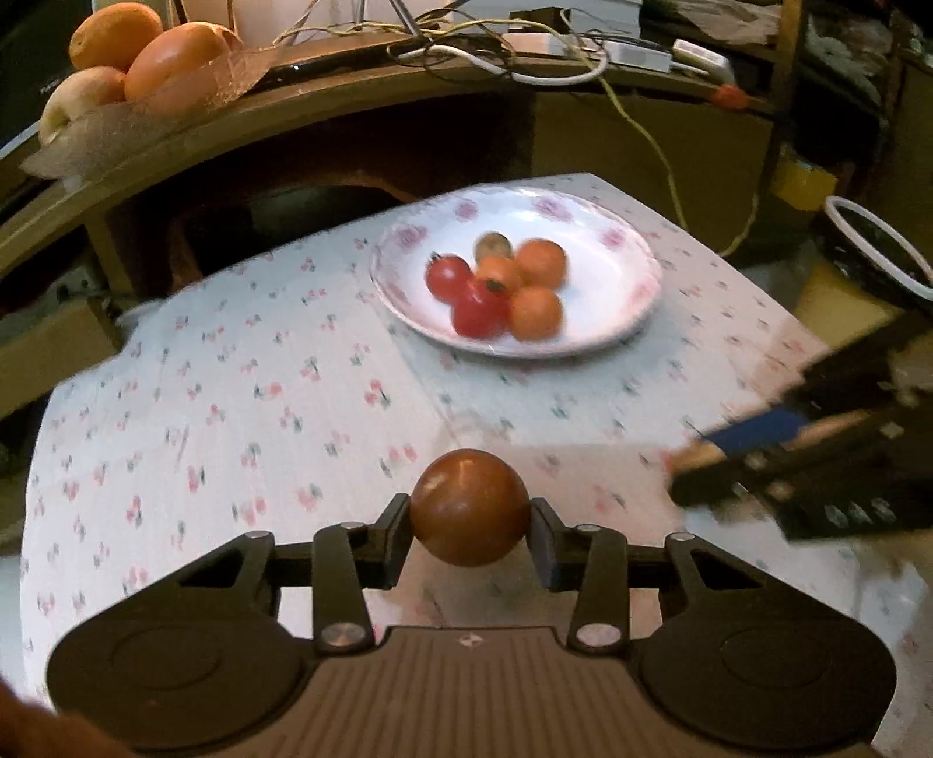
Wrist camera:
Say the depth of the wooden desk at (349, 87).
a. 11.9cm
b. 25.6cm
b

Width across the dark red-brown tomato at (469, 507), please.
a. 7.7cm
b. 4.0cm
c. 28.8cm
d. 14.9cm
b

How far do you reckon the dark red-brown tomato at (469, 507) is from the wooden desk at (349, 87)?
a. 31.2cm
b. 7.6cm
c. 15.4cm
a

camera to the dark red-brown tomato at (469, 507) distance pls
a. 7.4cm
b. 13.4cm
b

